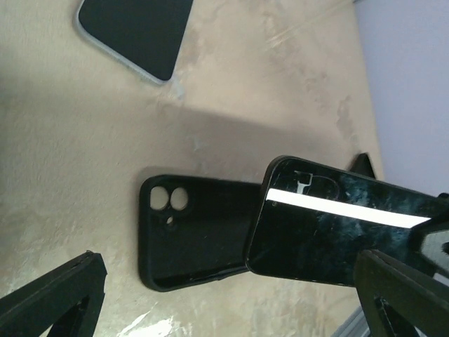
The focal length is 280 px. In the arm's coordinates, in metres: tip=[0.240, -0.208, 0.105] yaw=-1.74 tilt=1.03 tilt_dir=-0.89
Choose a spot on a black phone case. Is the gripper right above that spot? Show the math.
Black phone case: pixel (195, 249)
Going straight down, the gripper lands at: (108, 257)
Error right in the image ≈ 0.063 m
Error up in the image ≈ 0.003 m
Image right, in the arm's axes = (cos(yaw), sin(yaw)) = (cos(-1.74), sin(-1.74)) = (-0.168, -0.986)
Image up, in the arm's axes = (-sin(yaw), cos(yaw)) = (0.986, -0.168)
Move = error right · image right + error up · image up = 0.063 · (-0.168, -0.986) + 0.003 · (0.986, -0.168) = (-0.008, -0.063) m
New position = tip + move = (0.240, -0.208) + (-0.008, -0.063) = (0.232, -0.271) m
Distance to move = √((-0.008)² + (-0.063)²) = 0.064 m
Lined up (within 0.02 m)? 0.064 ≥ 0.02, so no
